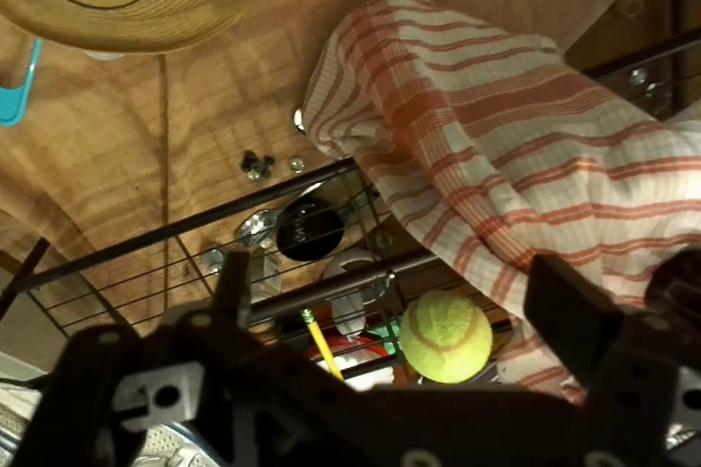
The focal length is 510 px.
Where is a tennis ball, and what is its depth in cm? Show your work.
Position in the image: (446, 336)
Endpoints: (408, 363), (482, 310)
Size in the image = √((482 − 408)² + (363 − 310)²) = 91 px
Actual size ≈ 6.2 cm
Depth = focal length × actual size / size in the image = 510 × 6.2 / 91 = 34.7 cm
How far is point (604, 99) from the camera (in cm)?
36.5
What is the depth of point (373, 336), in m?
0.77
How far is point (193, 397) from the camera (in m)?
0.12
